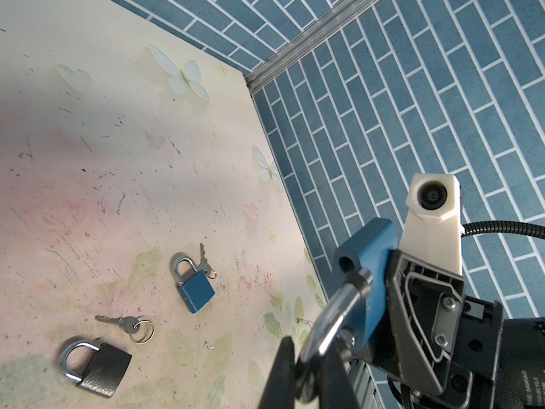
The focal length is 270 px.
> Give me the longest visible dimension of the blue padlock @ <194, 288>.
roughly 2.5 in
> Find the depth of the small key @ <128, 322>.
roughly 10.5 in
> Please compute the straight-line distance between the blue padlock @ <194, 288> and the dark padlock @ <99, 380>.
roughly 4.7 in
